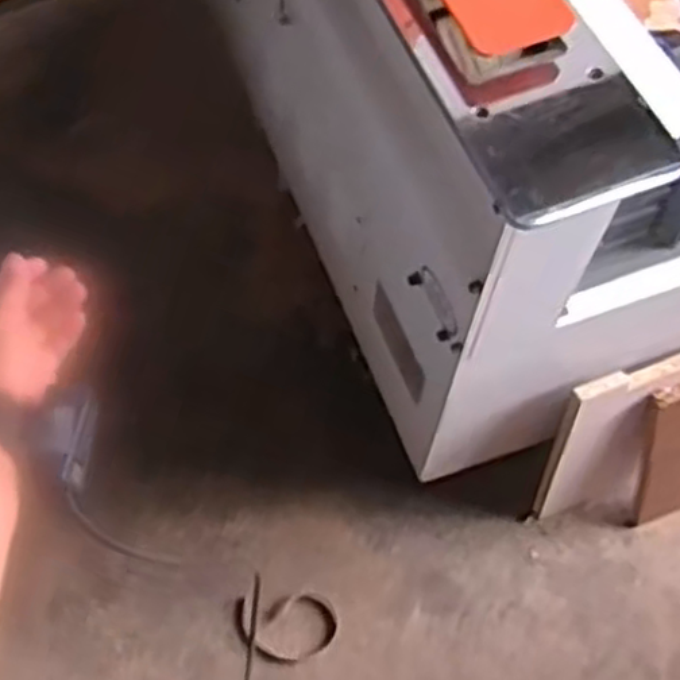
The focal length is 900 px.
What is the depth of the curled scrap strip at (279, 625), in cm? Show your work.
Edges: (236, 628), (339, 628)
Real span ≈ 15.9 cm
Apparent span = 339 − 236 = 103 px
Distance = focal length × real span ÷ apparent span = 900 × 15.9 ÷ 103 = 138.9 cm
